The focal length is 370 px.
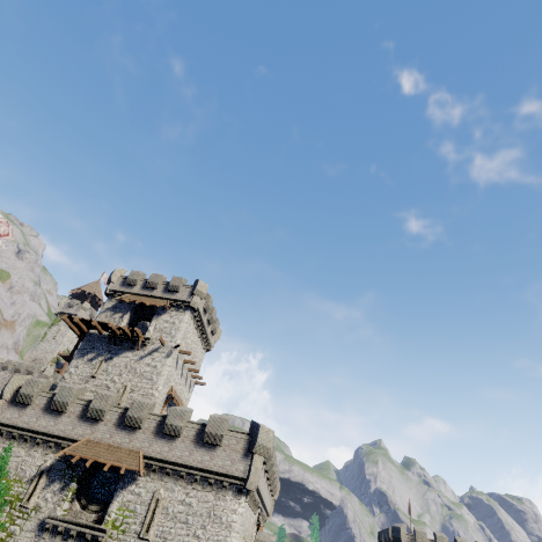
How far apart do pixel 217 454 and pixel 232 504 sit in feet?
10.2

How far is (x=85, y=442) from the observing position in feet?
85.4

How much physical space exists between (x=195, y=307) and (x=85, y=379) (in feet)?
40.8

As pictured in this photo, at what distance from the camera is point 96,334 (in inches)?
1515

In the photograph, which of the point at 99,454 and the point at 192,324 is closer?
the point at 99,454

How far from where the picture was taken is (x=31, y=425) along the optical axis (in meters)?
27.1

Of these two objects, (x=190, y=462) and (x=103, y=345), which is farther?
(x=103, y=345)

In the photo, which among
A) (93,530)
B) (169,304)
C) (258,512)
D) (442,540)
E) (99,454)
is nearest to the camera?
(93,530)

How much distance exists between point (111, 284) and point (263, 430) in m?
25.6

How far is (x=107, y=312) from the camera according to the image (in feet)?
132

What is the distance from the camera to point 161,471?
82.8 feet

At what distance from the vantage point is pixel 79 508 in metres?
24.3

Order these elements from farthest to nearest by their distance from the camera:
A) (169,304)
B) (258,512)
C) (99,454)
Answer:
1. (169,304)
2. (258,512)
3. (99,454)

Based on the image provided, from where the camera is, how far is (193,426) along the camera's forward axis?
2656 cm

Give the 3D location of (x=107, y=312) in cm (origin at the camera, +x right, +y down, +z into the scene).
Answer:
(-1786, 457, 4017)

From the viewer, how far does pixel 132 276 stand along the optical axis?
137 feet

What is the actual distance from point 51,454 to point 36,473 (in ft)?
4.32

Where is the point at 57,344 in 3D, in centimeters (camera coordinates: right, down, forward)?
(-4214, 1464, 7268)

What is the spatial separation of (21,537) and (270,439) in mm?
16622

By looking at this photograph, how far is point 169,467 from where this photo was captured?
2509 centimetres

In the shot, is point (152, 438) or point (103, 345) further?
point (103, 345)

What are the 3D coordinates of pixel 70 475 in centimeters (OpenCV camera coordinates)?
(-1380, 1406, 2532)

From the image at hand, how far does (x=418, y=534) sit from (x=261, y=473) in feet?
112
